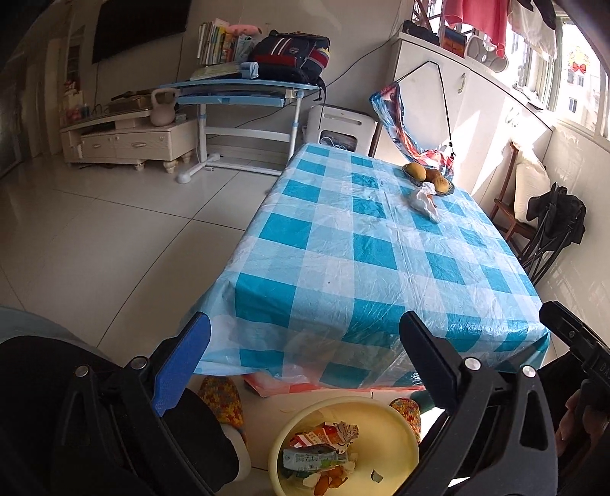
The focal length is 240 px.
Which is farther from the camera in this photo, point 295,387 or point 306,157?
point 306,157

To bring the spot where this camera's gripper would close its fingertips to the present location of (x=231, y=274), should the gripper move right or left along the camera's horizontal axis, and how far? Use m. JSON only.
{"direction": "left", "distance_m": 0.070}

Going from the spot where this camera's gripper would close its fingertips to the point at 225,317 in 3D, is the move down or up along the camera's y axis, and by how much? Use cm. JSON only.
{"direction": "down", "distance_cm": 3.8}

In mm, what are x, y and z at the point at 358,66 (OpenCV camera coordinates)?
(324, -1076, 1061)

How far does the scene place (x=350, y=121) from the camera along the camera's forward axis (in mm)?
1095

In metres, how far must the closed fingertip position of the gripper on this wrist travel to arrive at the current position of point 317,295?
0.088

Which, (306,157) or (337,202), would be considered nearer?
(337,202)

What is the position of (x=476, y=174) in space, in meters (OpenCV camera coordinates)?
(1.072, -0.456, 1.112)

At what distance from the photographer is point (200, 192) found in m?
1.164

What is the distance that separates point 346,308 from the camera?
212 millimetres

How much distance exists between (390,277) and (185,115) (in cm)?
159.7

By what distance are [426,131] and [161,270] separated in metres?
1.403

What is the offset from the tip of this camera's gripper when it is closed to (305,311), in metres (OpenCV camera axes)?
(0.002, 0.024, 0.082)

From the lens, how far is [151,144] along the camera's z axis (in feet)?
3.778

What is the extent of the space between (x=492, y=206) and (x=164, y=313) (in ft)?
6.125

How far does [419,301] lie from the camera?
0.227m

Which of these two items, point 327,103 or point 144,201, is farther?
point 327,103

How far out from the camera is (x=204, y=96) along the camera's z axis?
35.10 inches

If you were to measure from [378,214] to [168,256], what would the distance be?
772 mm

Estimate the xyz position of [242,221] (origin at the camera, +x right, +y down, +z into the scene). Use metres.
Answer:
(-0.272, -0.116, 1.019)

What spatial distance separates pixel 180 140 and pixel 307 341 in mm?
1466

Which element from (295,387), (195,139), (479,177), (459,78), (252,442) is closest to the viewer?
(295,387)

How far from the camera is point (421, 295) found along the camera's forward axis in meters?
0.235

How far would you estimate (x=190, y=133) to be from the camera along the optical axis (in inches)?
49.91

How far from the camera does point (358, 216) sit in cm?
34.6

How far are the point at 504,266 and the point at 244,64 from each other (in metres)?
1.121

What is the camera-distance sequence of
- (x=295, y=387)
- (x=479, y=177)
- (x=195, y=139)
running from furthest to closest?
(x=195, y=139)
(x=479, y=177)
(x=295, y=387)
